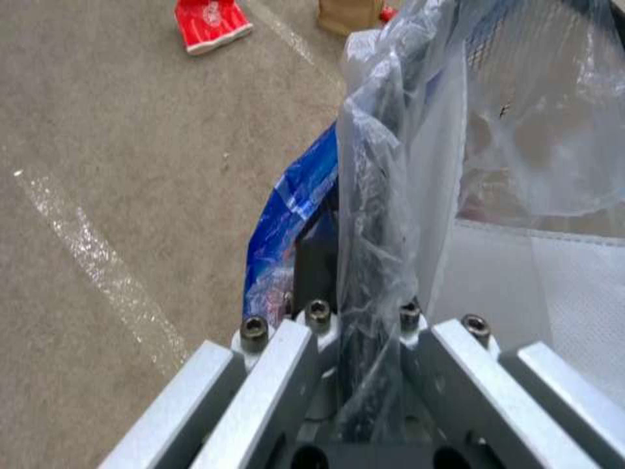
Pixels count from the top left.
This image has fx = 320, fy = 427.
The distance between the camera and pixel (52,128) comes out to 20.9 inches.
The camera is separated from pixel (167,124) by 23.0 inches.
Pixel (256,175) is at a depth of 22.8 inches.
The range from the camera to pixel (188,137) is 22.9 inches.
